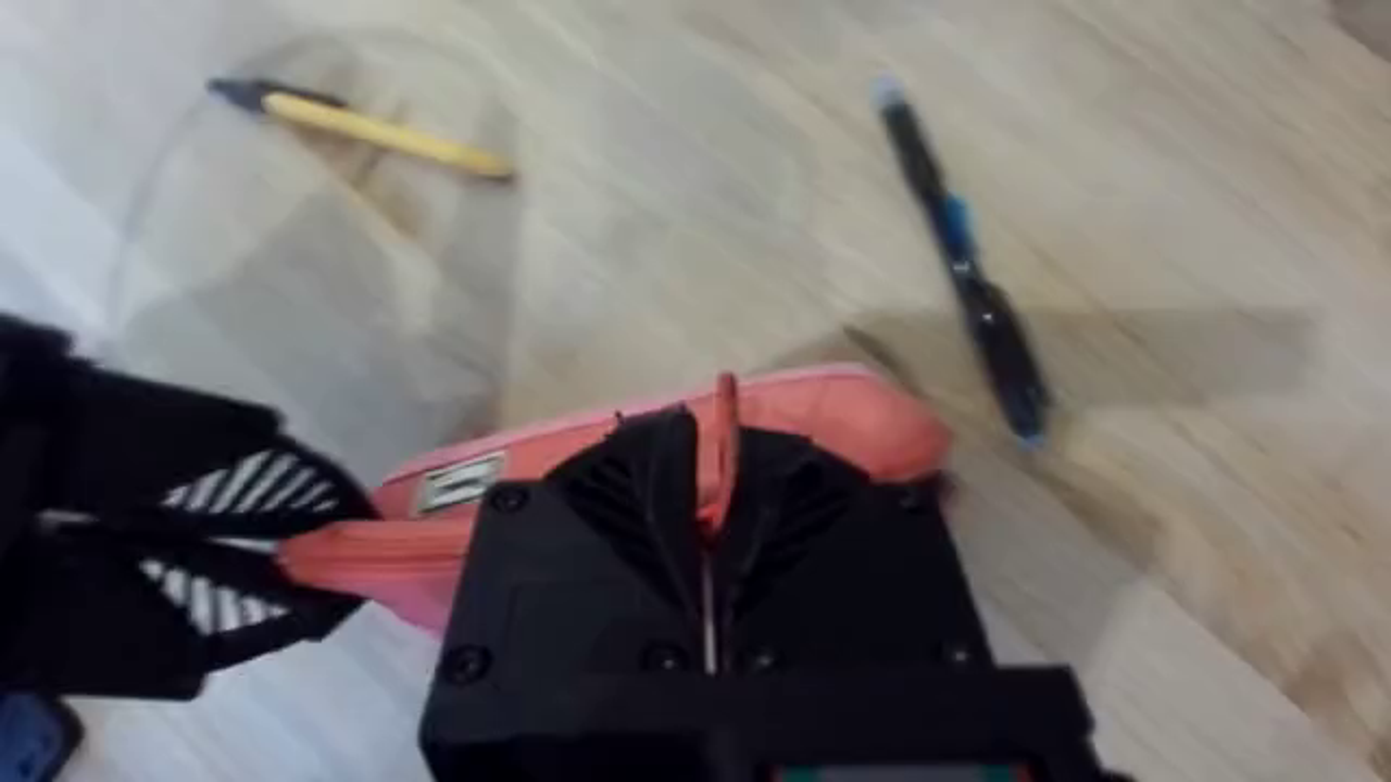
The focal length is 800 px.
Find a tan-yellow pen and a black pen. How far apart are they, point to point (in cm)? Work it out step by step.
Tan-yellow pen: at (264, 96), depth ~ 34.3 cm
Black pen: at (992, 324), depth ~ 28.6 cm
Gap in the image plane ~ 31.1 cm
Depth gap = 34.3 - 28.6 = 5.7 cm
Straight-line distance = sqrt(gap in the image plane**2 + depth gap**2) = sqrt(31.1**2 + 5.7**2) = 31.6 cm
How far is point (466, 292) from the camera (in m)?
0.334
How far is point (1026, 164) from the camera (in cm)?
28.9
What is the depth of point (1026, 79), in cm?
28.8
